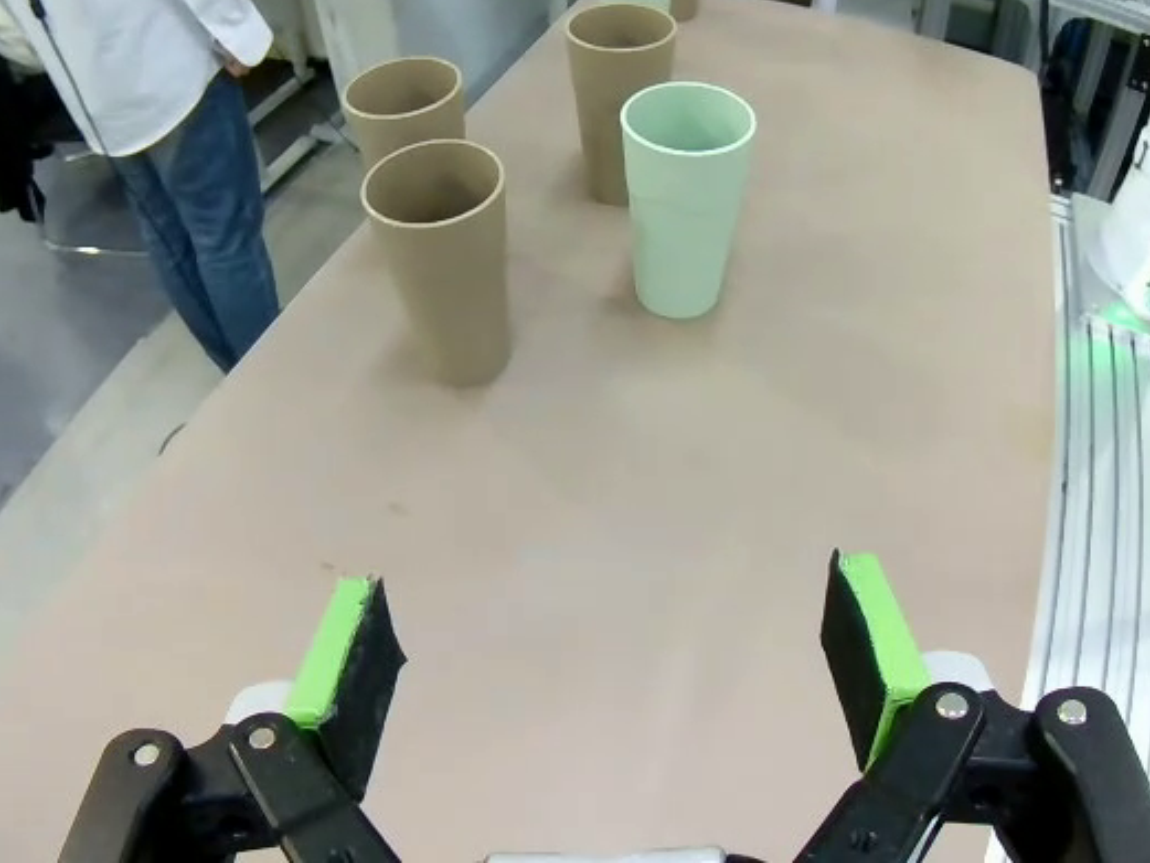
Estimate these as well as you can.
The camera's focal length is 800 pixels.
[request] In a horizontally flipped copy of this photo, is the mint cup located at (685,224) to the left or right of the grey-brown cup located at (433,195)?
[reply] left
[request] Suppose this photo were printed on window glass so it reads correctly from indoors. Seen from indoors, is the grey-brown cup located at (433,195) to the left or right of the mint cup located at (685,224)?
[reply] left
